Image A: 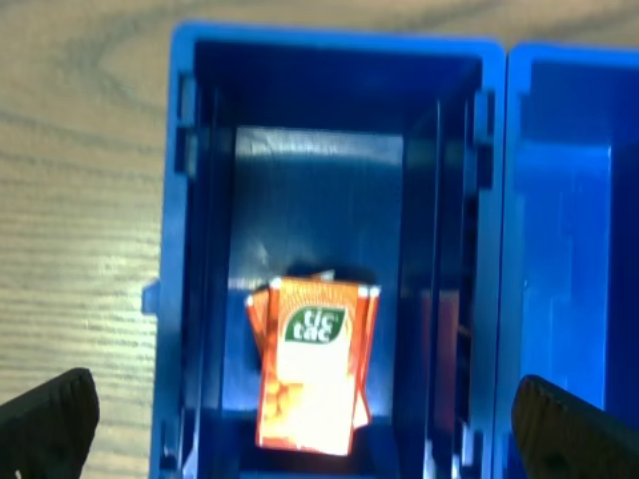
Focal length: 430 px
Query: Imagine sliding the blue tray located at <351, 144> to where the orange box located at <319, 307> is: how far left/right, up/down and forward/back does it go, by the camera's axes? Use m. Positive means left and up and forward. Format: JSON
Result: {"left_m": 0.018, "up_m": -0.070, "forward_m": -0.048}
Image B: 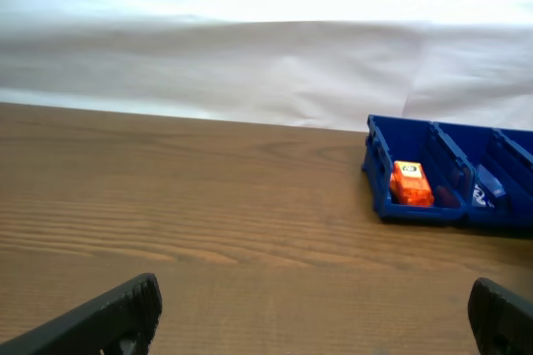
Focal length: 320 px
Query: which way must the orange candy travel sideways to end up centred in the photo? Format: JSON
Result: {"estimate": "left"}
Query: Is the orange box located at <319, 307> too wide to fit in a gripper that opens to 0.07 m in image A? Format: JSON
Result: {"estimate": false}
